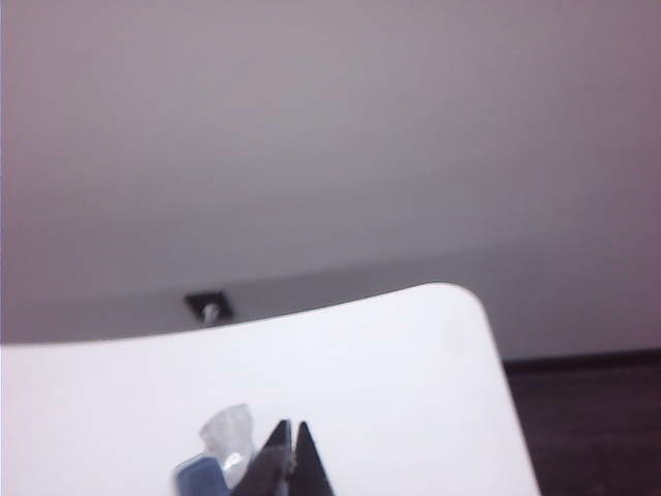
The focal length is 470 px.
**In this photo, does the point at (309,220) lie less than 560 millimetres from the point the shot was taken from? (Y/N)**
N.

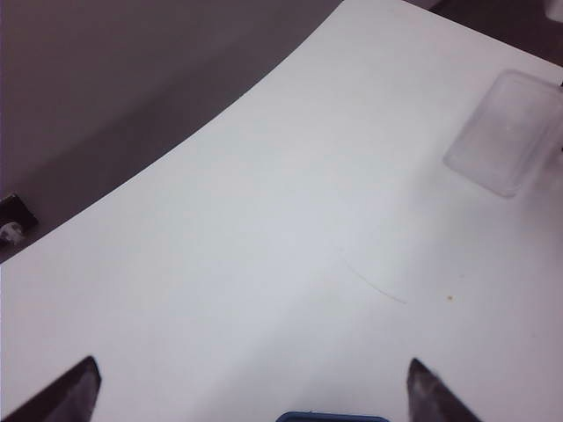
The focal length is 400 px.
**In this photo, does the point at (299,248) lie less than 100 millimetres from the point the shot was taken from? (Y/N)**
N.

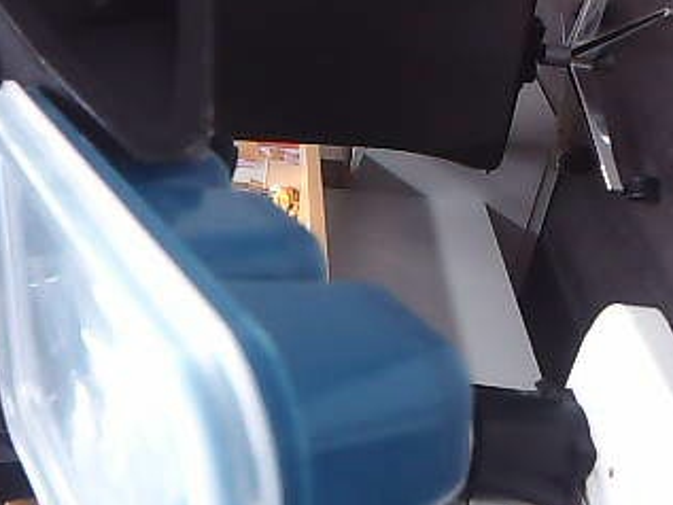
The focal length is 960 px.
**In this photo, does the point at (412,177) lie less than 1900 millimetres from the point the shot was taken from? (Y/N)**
N.

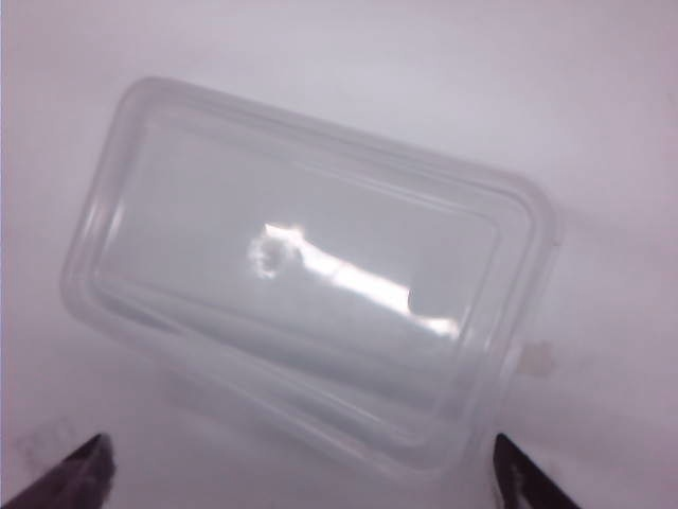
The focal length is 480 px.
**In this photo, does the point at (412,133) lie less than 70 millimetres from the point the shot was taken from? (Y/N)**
N.

